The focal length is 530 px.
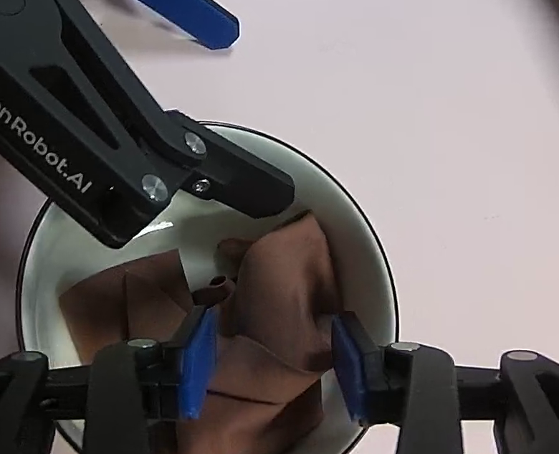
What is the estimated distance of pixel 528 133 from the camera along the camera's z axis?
318 millimetres

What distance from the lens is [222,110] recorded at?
0.245 meters

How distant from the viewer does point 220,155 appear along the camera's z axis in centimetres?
15.6

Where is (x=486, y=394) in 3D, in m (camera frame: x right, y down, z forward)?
(0.037, 0.030, 0.088)

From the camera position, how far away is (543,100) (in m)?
0.337

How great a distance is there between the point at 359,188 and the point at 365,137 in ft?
0.098

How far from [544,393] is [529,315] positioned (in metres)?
0.218

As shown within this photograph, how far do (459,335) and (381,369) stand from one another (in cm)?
16.8

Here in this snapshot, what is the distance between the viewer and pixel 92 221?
12.2cm

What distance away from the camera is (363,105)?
27.6 centimetres

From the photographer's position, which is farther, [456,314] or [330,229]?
[456,314]

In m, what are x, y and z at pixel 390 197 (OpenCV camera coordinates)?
(0.055, -0.014, 0.262)

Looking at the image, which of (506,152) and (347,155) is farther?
(506,152)

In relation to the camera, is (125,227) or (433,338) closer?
(125,227)

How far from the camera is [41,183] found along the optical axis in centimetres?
11.6

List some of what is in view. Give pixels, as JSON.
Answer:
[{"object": "bowl", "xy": [366, 259]}, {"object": "crumpled brown cloth", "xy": [280, 287]}]

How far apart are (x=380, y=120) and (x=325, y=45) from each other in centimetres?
5.2

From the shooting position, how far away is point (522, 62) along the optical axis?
1.122ft
